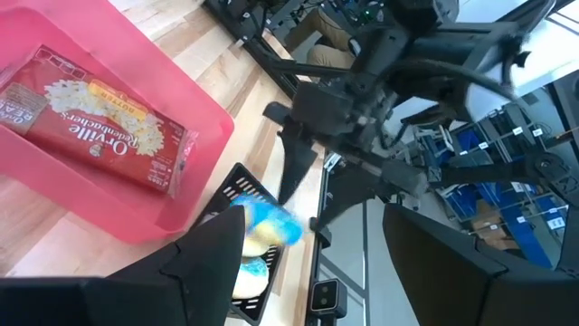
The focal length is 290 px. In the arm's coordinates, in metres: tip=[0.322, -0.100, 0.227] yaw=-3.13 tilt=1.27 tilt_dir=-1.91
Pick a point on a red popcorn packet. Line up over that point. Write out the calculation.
Red popcorn packet: pixel (75, 116)
Going straight down, the gripper lands: below the picture
Offset right in the picture ≈ -0.090 m
Offset up in the picture ≈ 0.165 m
Picture right, in the arm's axes = (cos(yaw), sin(yaw)) = (cos(-3.13), sin(-3.13)) = (-1.000, -0.012)
Picture up, in the arm's axes = (-sin(yaw), cos(yaw)) = (0.012, -1.000)
Move = offset right × picture right + offset up × picture up = -0.090 × (-1.000, -0.012) + 0.165 × (0.012, -1.000) = (0.092, -0.164) m
Target = tip + move = (0.322, -0.100) + (0.092, -0.164) = (0.414, -0.264) m
Distance to move = √(0.092² + (-0.164)²) = 0.188 m
Lined up before the move (within 0.02 m)? 0.188 ≥ 0.02, so no
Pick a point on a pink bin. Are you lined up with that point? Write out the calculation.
Pink bin: pixel (81, 27)
Going straight down, the gripper lands: below the picture
Offset right in the picture ≈ -0.139 m
Offset up in the picture ≈ 0.275 m
Picture right, in the arm's axes = (cos(yaw), sin(yaw)) = (cos(-3.13), sin(-3.13)) = (-1.000, -0.012)
Picture up, in the arm's axes = (-sin(yaw), cos(yaw)) = (0.012, -1.000)
Move = offset right × picture right + offset up × picture up = -0.139 × (-1.000, -0.012) + 0.275 × (0.012, -1.000) = (0.142, -0.273) m
Target = tip + move = (0.322, -0.100) + (0.142, -0.273) = (0.464, -0.373) m
Distance to move = √(0.142² + (-0.273)²) = 0.308 m
Lined up (within 0.02 m)? 0.308 ≥ 0.02, so no
